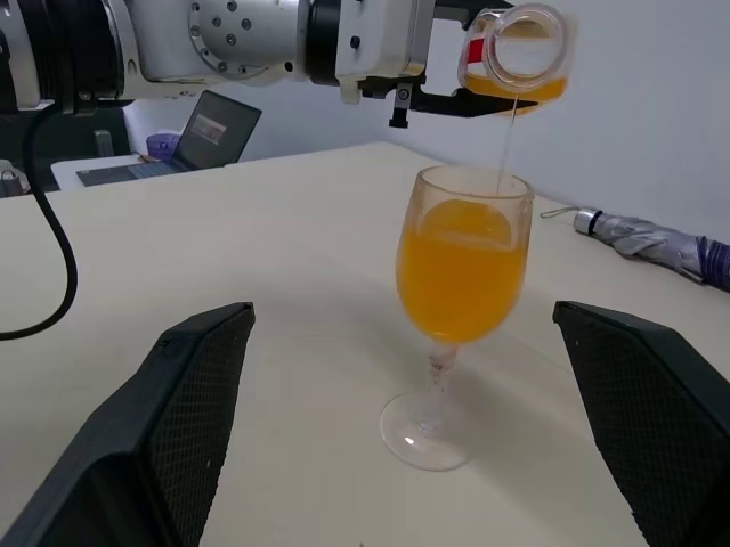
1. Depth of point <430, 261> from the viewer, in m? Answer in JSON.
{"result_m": 0.226}
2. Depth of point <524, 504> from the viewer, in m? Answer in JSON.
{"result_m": 0.252}
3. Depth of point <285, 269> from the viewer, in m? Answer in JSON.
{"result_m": 0.460}
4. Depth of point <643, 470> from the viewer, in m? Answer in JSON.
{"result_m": 0.072}
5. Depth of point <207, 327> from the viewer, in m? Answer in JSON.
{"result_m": 0.079}
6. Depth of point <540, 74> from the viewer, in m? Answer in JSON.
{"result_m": 0.224}
